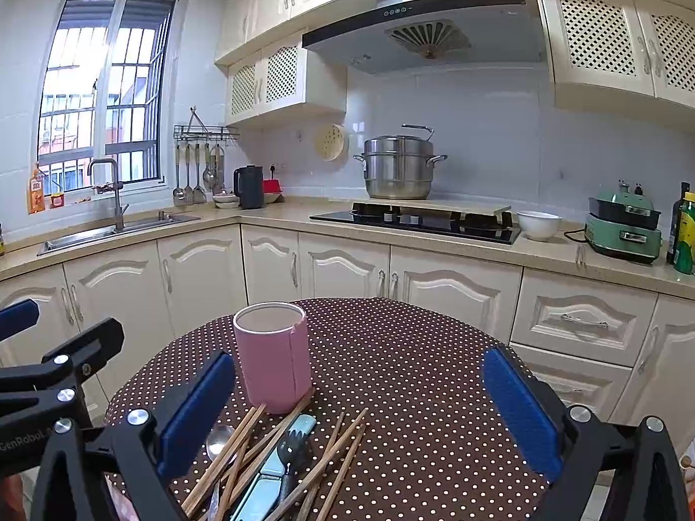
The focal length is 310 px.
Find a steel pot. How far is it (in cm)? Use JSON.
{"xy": [397, 163], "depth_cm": 110.1}
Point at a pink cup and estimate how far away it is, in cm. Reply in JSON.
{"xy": [270, 335], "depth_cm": 28.8}
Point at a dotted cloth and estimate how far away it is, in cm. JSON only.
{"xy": [437, 496], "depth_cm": 20.9}
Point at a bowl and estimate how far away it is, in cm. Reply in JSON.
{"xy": [539, 226], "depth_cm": 82.2}
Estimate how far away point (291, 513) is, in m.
0.189
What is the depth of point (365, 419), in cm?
31.2
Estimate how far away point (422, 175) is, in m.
1.126
